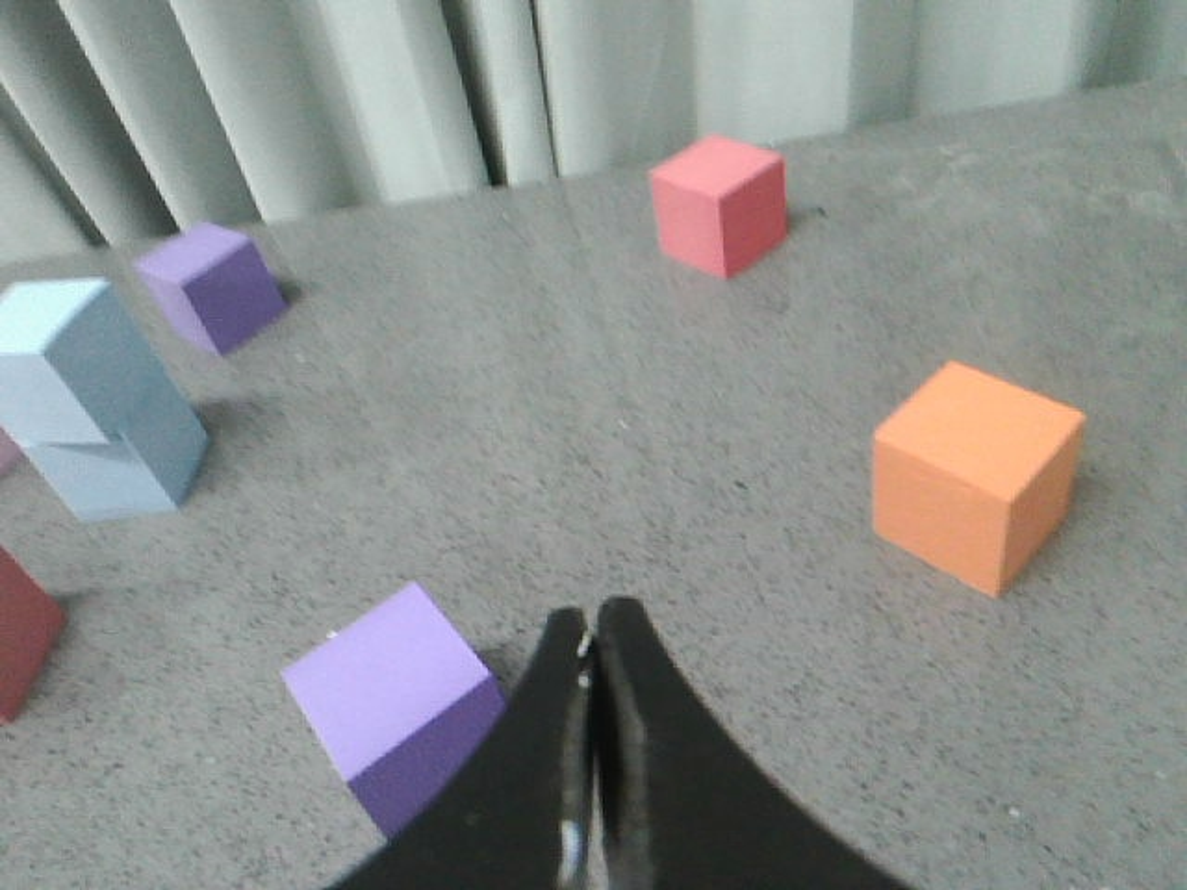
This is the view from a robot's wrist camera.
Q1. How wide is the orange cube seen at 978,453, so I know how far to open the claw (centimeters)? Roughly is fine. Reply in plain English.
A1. My estimate is 9 cm.

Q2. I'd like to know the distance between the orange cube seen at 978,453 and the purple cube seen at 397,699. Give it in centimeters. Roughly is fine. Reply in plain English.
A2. Just about 24 cm.

